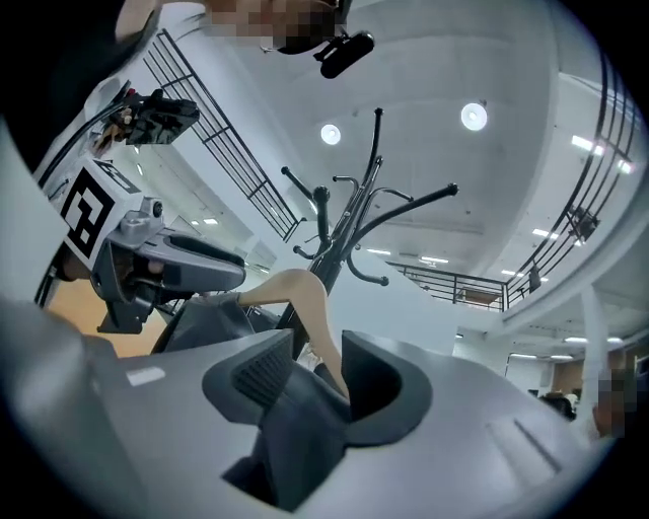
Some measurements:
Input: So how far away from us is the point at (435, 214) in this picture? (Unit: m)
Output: 4.21
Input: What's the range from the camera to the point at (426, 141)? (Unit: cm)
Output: 289
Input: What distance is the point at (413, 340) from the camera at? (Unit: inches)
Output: 74
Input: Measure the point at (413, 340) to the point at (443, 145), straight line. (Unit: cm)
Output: 440
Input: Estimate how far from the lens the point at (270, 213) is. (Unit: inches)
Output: 153
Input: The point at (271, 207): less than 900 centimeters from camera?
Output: yes
